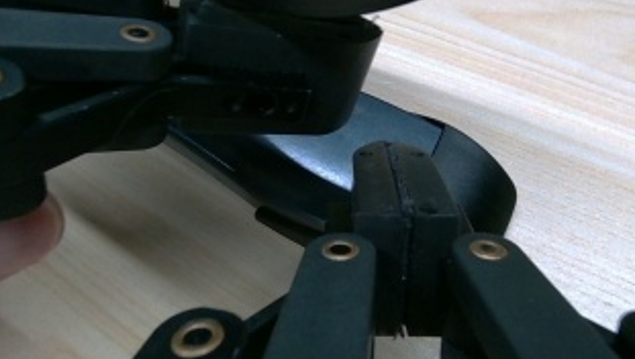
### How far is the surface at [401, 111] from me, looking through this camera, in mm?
About 129 millimetres.

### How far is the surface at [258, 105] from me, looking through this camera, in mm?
About 77 millimetres.

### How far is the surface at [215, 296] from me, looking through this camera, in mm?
About 123 millimetres.

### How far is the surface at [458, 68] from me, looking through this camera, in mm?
About 158 millimetres.

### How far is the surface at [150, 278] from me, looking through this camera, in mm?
About 129 millimetres.

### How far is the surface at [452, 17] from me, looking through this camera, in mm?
About 175 millimetres.

